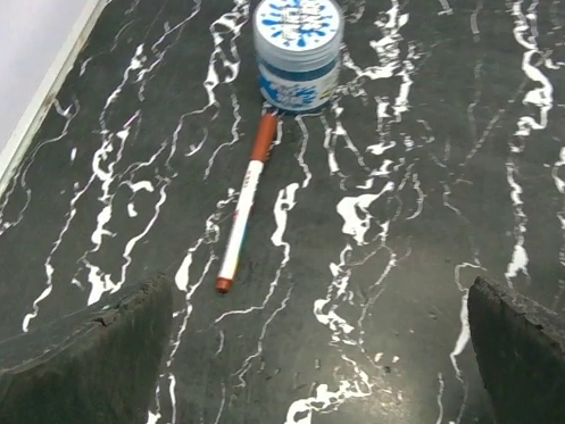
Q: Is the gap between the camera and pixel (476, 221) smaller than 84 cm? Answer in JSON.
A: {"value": true}
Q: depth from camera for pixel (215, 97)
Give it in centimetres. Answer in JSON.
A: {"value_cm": 41.4}
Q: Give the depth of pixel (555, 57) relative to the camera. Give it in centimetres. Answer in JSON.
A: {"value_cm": 42.9}
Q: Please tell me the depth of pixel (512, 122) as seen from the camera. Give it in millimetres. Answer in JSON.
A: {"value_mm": 399}
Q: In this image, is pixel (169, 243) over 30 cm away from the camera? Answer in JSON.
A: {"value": true}
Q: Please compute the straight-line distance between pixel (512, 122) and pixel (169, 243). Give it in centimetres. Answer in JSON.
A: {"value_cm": 29.3}
